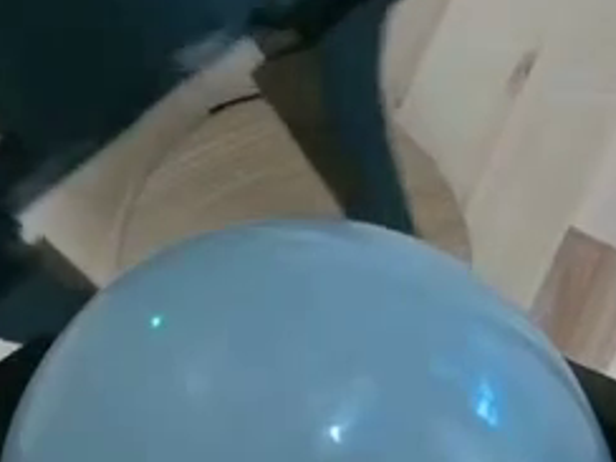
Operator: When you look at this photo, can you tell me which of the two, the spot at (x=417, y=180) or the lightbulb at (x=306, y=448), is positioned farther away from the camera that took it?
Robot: Probably the spot at (x=417, y=180).
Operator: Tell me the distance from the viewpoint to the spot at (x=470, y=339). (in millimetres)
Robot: I'd estimate 79 mm.
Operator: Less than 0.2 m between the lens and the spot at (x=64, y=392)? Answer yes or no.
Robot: Yes
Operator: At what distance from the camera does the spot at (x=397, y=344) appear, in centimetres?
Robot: Depth: 7.6 cm.
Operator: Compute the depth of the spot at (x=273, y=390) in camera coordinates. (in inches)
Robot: It's 2.9 in away.
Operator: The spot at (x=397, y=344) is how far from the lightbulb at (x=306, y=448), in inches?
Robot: approx 0.5 in
